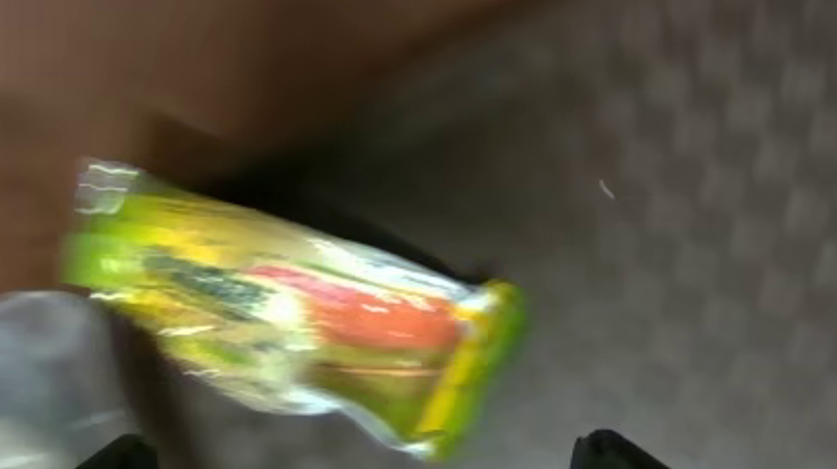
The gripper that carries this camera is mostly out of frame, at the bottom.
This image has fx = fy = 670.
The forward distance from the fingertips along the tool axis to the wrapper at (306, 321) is 10 centimeters.
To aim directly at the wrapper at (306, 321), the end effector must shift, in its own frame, down.
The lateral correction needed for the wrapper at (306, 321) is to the left.
